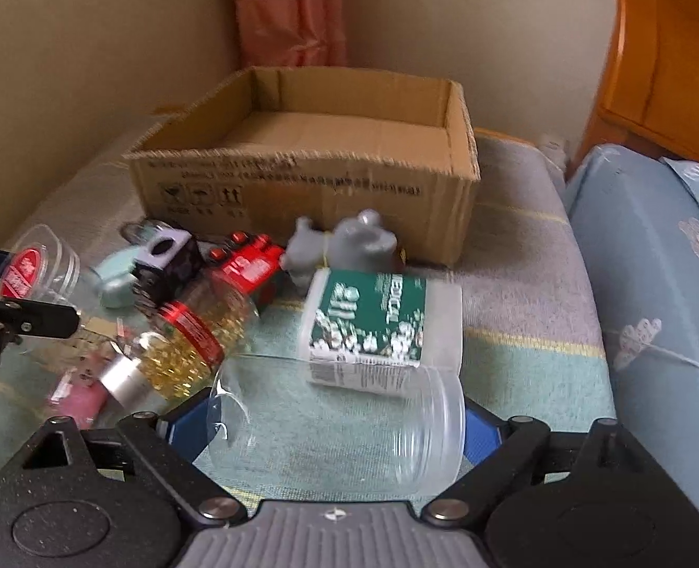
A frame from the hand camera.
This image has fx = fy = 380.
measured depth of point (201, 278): 21.4 centimetres
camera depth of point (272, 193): 24.9 centimetres
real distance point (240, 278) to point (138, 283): 6.2 centimetres
